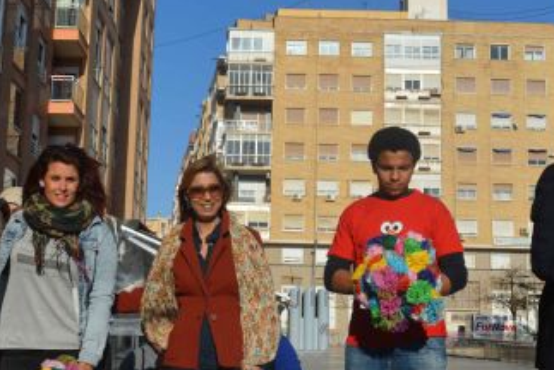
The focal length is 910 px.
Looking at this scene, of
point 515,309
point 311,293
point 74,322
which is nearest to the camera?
point 74,322

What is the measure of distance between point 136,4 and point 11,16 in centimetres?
2321

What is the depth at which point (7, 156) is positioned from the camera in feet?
91.5

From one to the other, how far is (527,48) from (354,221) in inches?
2803

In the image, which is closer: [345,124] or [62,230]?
[62,230]

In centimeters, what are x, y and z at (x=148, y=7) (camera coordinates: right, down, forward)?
(-754, -1041, 5289)

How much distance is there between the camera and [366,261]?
14.2ft

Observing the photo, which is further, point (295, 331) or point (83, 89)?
point (295, 331)

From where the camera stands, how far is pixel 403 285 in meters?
4.17

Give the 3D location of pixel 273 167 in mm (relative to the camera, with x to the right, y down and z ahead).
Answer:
(-269, -1371, 68961)

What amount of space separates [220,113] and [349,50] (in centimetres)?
1183

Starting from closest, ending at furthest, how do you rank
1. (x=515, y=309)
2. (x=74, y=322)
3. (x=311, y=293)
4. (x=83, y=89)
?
(x=74, y=322)
(x=83, y=89)
(x=311, y=293)
(x=515, y=309)

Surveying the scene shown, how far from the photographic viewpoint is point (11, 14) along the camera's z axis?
89.3 feet

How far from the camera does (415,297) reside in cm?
416

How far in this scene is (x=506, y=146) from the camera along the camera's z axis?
70462 millimetres

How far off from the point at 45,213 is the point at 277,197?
210 feet

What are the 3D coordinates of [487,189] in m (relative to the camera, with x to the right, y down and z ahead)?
(15.91, 0.31, 69.34)

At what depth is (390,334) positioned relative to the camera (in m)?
4.53

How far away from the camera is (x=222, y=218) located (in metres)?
4.67

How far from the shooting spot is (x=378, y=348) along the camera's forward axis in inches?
179

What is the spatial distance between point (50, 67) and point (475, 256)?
139ft

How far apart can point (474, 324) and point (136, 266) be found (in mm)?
59756
